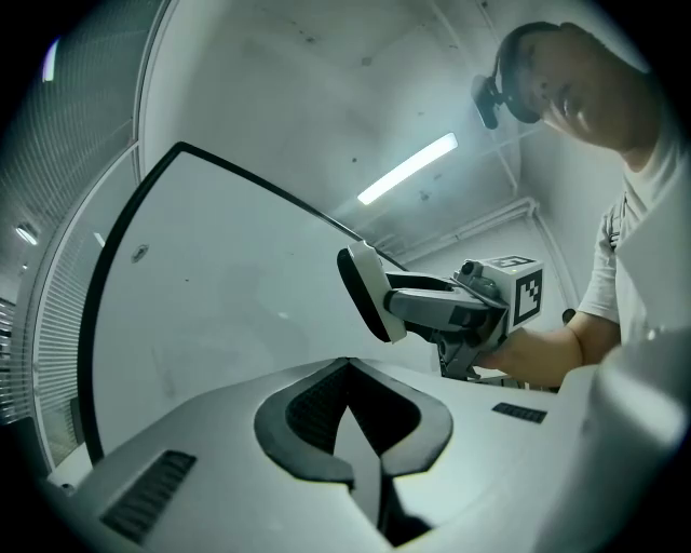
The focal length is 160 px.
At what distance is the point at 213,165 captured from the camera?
20.2 cm

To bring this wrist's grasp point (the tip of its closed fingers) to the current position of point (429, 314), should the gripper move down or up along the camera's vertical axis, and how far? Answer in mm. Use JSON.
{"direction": "up", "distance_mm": 20}

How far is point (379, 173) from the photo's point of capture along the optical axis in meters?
2.24

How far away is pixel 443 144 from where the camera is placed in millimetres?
1112

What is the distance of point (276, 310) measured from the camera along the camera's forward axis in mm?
234

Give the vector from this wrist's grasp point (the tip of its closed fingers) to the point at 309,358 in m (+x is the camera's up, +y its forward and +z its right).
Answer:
(-0.078, 0.138, -0.067)

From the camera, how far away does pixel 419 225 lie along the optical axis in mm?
2580

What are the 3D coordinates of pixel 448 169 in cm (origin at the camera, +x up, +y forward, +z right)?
(128.5, 152.1, 121.1)

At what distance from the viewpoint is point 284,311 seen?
0.797 feet

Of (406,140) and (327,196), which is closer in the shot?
(406,140)

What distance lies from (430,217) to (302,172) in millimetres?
2084

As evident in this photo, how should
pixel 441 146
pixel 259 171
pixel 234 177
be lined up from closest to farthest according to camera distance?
pixel 234 177 < pixel 441 146 < pixel 259 171

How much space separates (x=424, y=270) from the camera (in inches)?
113.34

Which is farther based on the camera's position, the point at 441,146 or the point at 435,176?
the point at 435,176

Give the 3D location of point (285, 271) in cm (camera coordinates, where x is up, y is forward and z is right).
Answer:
(1.1, 26.7, -10.2)

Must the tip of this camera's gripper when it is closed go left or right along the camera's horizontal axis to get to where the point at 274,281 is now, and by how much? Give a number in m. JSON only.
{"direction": "left", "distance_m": 0.120}

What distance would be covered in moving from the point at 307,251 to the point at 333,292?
0.10m

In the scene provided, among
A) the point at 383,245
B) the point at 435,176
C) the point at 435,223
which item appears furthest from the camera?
the point at 383,245

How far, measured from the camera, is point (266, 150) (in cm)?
173.1

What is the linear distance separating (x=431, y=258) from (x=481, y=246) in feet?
2.95

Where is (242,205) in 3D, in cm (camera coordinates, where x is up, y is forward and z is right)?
(12.2, 23.4, -17.3)

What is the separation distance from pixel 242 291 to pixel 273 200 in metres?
0.19

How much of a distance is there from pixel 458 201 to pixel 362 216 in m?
1.56

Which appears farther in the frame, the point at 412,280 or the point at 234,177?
the point at 234,177

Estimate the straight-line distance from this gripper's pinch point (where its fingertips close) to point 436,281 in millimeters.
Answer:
153

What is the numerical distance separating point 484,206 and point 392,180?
1778 millimetres

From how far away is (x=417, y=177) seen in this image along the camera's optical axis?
1738mm
